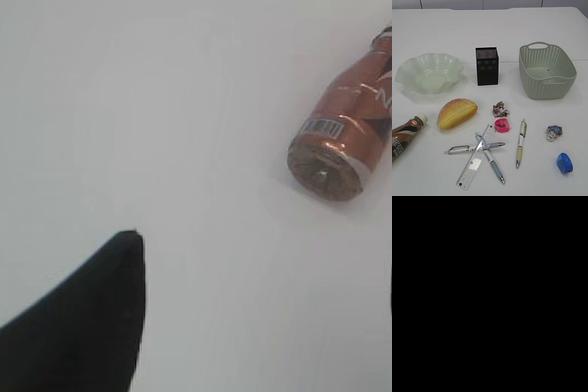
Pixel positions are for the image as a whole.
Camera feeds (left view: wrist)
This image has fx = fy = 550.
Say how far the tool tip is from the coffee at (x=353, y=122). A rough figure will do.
About 25 cm from the coffee at (x=353, y=122).
